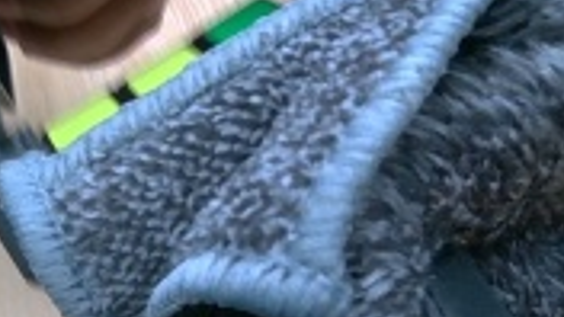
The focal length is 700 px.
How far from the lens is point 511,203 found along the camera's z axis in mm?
98

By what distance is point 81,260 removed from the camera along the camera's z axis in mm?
93

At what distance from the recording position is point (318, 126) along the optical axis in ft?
0.293

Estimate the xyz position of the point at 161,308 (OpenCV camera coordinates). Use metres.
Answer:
(-0.015, 0.019, 0.087)

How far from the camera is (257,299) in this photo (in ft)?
0.259

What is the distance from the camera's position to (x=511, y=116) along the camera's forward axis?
94 mm

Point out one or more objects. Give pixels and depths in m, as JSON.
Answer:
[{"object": "grey cloth", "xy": [501, 126], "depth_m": 0.094}]

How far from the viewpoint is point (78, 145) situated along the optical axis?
0.095 metres

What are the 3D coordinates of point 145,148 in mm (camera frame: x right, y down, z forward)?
(-18, -1, 94)

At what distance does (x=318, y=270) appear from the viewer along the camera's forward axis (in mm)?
80

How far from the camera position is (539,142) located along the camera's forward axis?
0.311 feet

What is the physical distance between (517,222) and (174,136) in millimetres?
52

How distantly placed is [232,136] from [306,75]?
0.013 metres

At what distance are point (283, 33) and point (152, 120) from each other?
2.2cm
